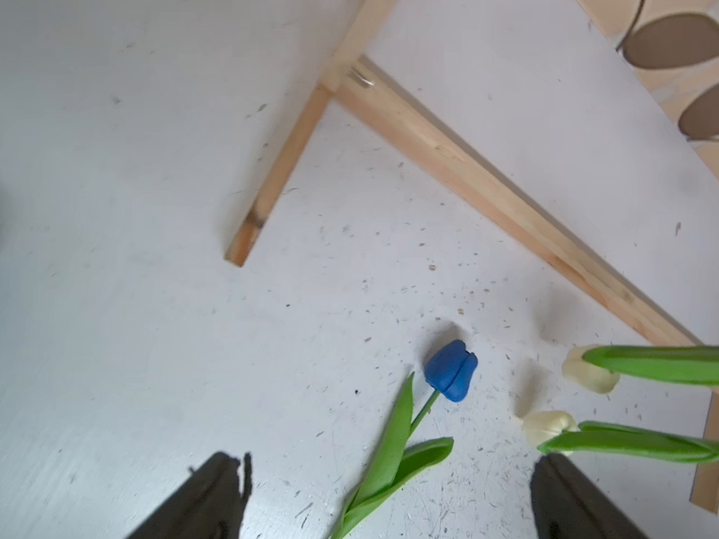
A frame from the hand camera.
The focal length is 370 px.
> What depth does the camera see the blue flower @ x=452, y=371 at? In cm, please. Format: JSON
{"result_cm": 27.8}
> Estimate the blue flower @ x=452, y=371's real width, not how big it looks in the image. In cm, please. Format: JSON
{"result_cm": 3.3}
